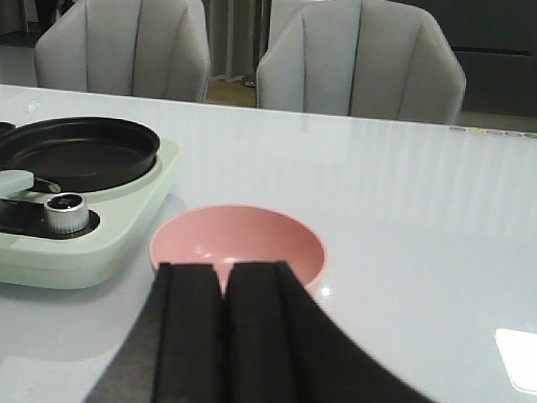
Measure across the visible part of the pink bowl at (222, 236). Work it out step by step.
Actual size ≈ 13.1 cm
Opposite edges: (150, 246), (325, 250)
Size in the image = sqrt((325 - 150)^2 + (250 - 246)^2) = 175 px
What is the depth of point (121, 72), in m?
1.416
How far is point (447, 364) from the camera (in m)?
0.357
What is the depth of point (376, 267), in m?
0.463
